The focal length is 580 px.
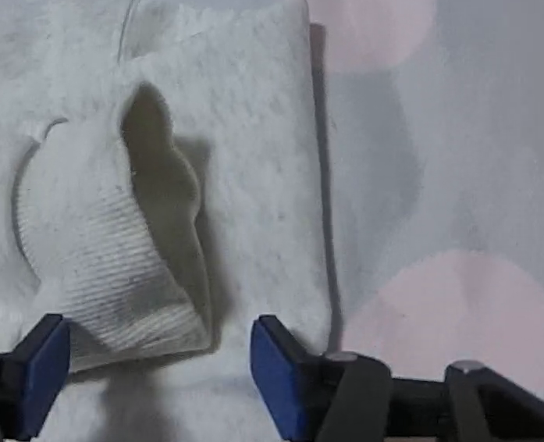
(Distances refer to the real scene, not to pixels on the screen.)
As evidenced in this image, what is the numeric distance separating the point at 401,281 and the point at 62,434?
0.433 feet

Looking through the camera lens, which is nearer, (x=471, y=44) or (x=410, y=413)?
(x=410, y=413)

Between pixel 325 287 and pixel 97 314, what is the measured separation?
7.8cm

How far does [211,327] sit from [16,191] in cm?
8.0

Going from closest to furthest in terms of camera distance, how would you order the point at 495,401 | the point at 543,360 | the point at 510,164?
1. the point at 495,401
2. the point at 543,360
3. the point at 510,164

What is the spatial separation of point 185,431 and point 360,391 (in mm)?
115

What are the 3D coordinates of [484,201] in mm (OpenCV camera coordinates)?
(77, -6, 201)

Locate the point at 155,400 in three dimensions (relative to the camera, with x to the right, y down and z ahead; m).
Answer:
(-0.039, 0.062, 0.192)

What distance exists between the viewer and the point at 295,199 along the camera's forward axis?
202 mm

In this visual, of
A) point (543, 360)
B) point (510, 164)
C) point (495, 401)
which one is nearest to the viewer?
point (495, 401)

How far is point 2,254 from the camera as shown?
0.188 meters

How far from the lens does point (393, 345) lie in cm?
18.8

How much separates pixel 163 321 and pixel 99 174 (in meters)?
0.044

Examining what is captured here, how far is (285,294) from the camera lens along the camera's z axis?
7.62 inches

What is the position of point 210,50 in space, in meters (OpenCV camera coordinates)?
(-0.024, -0.068, 0.225)

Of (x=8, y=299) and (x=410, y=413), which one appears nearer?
(x=410, y=413)

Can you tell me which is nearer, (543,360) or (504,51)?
(543,360)

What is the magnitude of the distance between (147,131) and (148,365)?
0.085 meters

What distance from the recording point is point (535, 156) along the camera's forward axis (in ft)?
0.667

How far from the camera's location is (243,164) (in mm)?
209

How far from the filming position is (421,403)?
9.3 centimetres

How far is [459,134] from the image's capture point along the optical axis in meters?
0.215

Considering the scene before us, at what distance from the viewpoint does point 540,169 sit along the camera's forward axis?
0.201 meters
